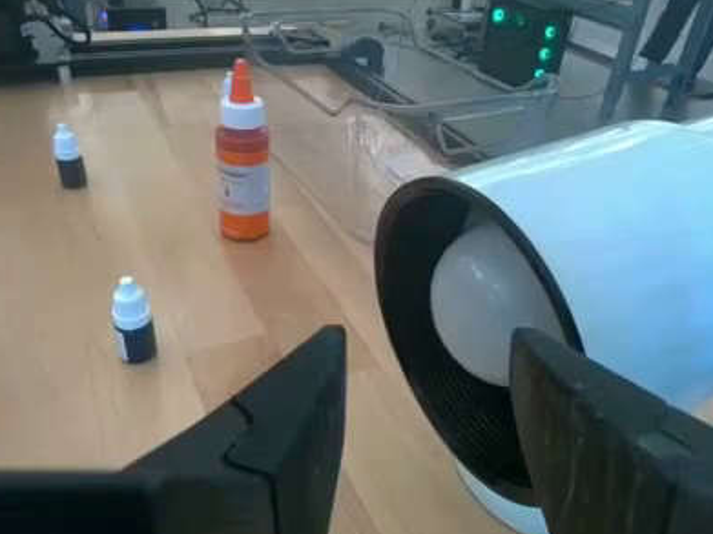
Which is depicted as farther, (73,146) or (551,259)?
(73,146)

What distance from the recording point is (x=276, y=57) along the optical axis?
2.393 feet

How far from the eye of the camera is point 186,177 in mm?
475

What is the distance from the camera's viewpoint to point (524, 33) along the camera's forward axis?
128.25 inches

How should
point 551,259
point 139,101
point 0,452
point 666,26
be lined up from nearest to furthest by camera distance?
point 551,259, point 0,452, point 139,101, point 666,26

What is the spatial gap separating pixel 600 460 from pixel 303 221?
37.1 centimetres

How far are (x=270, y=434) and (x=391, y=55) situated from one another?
0.726 meters

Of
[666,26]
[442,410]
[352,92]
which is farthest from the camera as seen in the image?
[666,26]

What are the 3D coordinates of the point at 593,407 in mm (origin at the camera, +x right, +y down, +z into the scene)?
(30, 18, 74)

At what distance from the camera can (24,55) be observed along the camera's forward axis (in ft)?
2.061

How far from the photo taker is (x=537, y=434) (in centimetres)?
9.1

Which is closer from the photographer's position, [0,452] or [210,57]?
[0,452]

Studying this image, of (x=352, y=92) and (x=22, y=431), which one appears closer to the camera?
(x=22, y=431)

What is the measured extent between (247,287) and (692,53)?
379.0cm

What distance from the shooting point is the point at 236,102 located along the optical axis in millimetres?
367

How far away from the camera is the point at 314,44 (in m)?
0.750

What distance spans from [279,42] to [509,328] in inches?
25.79

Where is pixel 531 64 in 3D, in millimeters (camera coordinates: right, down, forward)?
(998, -1154, 3317)

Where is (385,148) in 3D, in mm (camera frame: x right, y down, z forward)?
(22, -88, 435)

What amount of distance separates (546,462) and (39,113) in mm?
597

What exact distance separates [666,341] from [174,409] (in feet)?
0.712

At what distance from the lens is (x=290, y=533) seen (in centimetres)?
6.4

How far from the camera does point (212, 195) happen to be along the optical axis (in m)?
0.453
